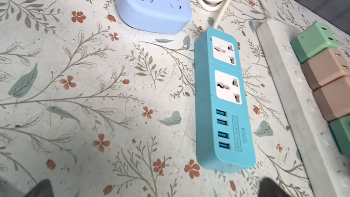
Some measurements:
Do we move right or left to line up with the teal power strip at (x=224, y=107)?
right

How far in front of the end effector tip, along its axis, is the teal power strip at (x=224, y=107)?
approx. 12.8 cm

